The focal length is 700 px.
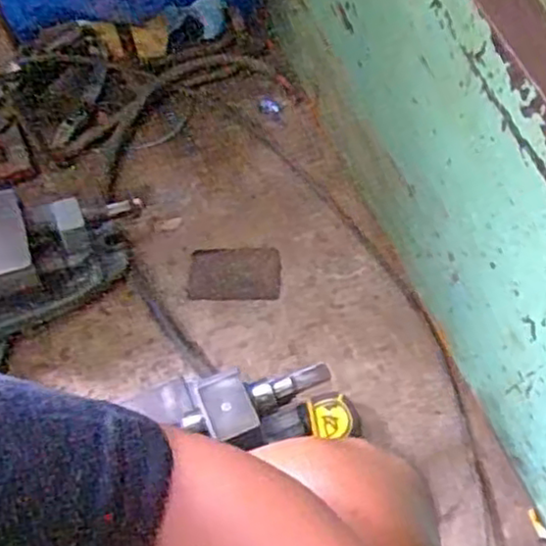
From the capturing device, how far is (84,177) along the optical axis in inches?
40.22

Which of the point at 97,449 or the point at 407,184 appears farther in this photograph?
the point at 407,184

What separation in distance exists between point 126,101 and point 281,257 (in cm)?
33.2

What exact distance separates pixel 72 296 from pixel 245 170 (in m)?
0.30

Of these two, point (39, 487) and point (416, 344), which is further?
point (416, 344)

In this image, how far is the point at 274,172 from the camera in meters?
1.01

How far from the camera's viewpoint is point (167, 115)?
3.411 ft

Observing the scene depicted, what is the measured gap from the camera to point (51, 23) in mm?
1006

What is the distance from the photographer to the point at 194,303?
0.93 m

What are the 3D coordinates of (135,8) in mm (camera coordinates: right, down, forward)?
(-180, -353, 948)

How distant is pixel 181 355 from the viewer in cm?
90.6

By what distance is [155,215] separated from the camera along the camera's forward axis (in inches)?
38.13

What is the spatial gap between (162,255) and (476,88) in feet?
1.77

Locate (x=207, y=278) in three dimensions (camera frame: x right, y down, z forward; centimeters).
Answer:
(-8.4, 0.7, 94.1)

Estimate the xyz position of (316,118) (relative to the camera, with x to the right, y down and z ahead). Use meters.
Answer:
(0.064, -0.228, 1.018)

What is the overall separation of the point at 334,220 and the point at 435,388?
10.95 inches

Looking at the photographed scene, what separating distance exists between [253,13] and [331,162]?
0.797 feet

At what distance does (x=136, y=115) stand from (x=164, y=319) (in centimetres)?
31.3

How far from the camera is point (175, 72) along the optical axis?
1055mm

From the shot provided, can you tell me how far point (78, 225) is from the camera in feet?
2.82

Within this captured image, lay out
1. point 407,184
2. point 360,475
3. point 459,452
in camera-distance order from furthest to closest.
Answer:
1. point 459,452
2. point 407,184
3. point 360,475

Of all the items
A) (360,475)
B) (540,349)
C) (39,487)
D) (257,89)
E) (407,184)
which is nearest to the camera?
(39,487)

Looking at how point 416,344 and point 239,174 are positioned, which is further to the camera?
point 239,174
